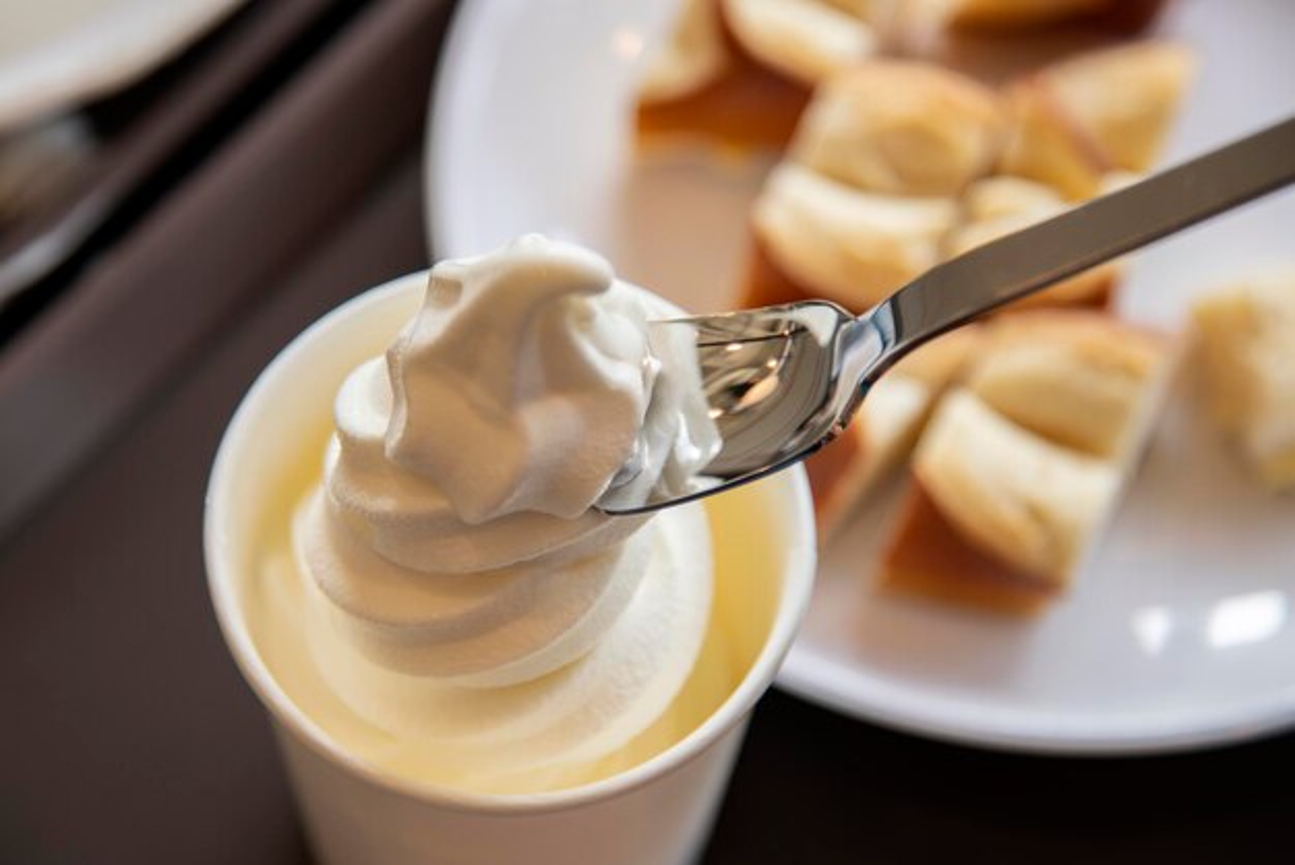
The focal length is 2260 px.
the spot at pixel (x=663, y=576) vs the spot at pixel (x=1227, y=650) nearer = the spot at pixel (x=663, y=576)
estimated depth of the swirl of ice cream = 28 centimeters
camera depth of the paper cup rim = 27 centimeters
depth at the spot at pixel (x=81, y=717) = 37 centimeters
the swirl of ice cream located at (x=509, y=522) distance from the paper cup rim located at (x=431, y=789) = 3 centimeters
